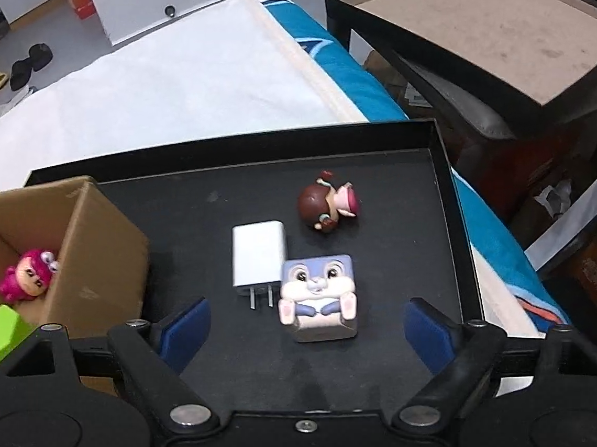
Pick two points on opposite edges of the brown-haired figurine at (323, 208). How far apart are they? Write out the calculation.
True size ~ 4.3 cm
Edge pixels: (307, 224), (350, 183)
Apparent size = sqrt((350 - 307)**2 + (224 - 183)**2) = 59 px
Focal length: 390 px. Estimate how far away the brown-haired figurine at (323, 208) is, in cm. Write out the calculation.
Distance = focal length * true size / apparent size = 390 * 4.3 / 59 = 28.4 cm
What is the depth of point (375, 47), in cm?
48.8
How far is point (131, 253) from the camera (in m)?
0.25
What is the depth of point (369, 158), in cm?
33.0
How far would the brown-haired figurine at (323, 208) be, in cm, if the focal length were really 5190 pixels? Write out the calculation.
Distance = focal length * true size / apparent size = 5190 * 4.3 / 59 = 378.3 cm
